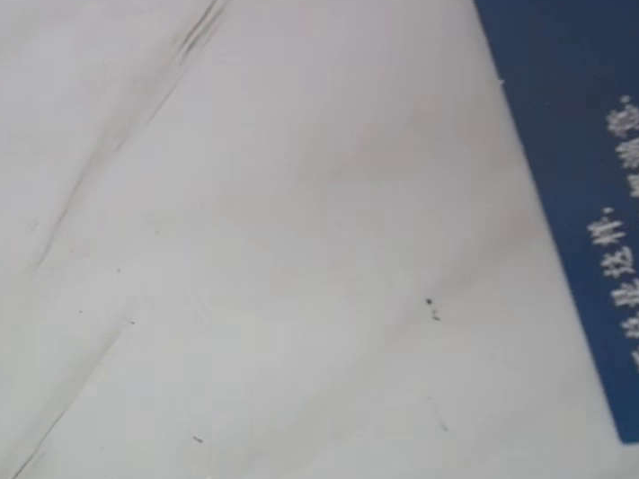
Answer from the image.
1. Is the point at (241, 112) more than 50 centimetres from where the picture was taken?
no
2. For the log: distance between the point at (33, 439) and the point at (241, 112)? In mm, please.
Somewhere around 153 millimetres.
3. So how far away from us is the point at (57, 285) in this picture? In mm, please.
The camera is 231 millimetres from the point at (57, 285).
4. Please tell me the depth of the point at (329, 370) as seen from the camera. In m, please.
About 0.183 metres.
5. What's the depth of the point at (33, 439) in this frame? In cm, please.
Approximately 23.5 centimetres.
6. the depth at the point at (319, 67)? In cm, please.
Estimated at 18.8 centimetres.
